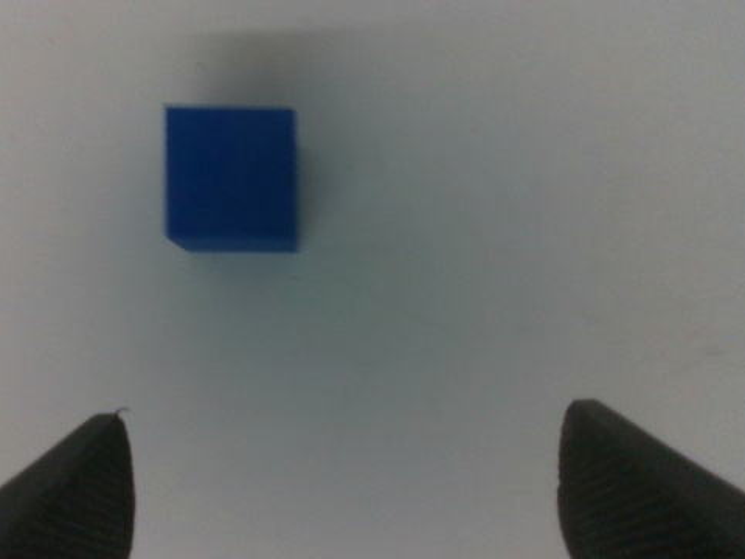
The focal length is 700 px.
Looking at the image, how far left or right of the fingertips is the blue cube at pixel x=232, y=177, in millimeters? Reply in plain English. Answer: To be in line with the blue cube at pixel x=232, y=177, the fingertips should slide 37 mm left.
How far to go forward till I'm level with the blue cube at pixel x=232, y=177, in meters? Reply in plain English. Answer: Moving straight along its axis, the tool tip reaches the level of the blue cube at pixel x=232, y=177 after 0.16 m.
